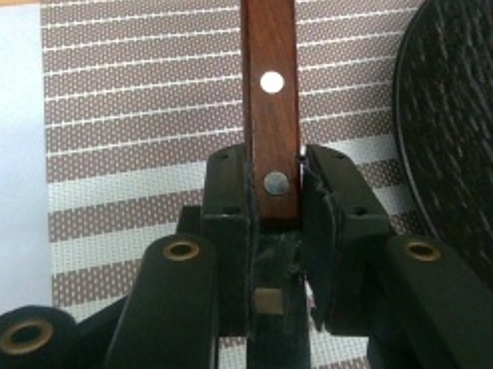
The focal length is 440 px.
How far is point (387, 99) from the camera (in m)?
0.19
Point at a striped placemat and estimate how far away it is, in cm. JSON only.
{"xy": [141, 19], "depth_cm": 19.5}
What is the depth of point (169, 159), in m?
0.17
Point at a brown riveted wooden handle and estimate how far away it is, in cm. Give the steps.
Position in the image: (267, 23)
Endpoints: (243, 79), (295, 77)
Apparent span = √((295 − 243)² + (79 − 77)²) = 52 px
Physical span ≈ 1.1 cm
Distance = focal length × physical span ÷ apparent span = 440 × 1.1 ÷ 52 = 9.3 cm
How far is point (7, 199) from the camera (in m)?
0.16
